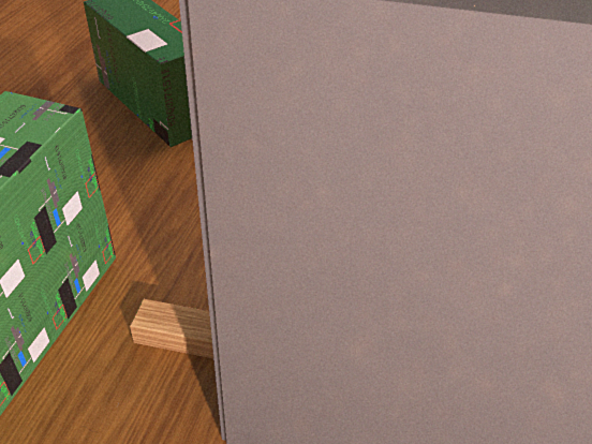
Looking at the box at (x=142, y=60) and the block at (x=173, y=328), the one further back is the box.
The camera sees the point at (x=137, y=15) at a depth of 699 millimetres.
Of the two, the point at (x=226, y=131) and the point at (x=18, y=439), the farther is the point at (x=18, y=439).
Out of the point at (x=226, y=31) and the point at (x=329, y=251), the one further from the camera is the point at (x=329, y=251).
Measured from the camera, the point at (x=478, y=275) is 299 millimetres away.
